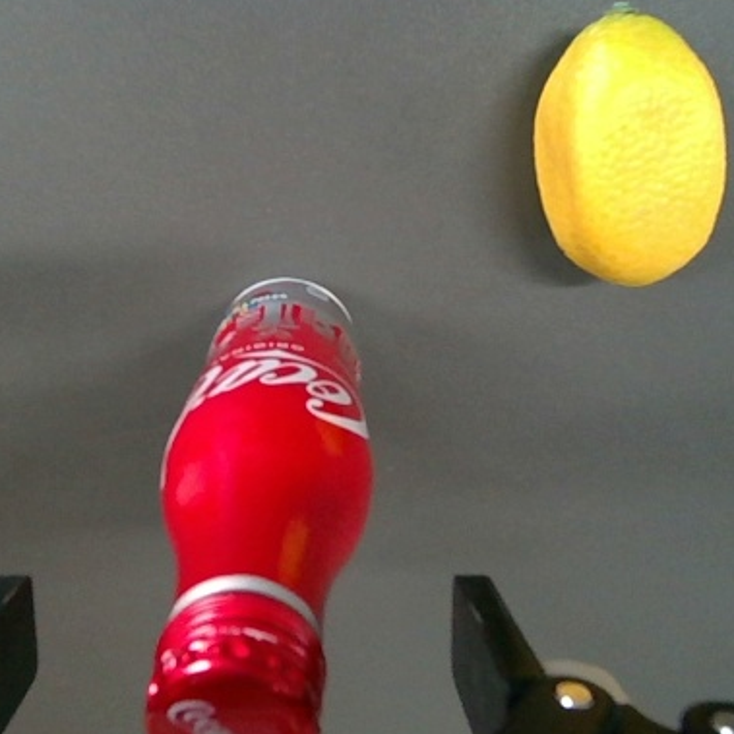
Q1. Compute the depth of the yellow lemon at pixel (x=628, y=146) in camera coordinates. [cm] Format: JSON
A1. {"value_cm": 21.5}

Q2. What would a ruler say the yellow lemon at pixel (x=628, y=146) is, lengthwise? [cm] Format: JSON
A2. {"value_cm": 8.5}

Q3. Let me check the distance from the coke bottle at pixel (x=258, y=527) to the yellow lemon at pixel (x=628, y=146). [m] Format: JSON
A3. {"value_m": 0.159}

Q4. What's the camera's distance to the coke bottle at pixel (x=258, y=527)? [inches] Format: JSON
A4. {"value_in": 5.4}

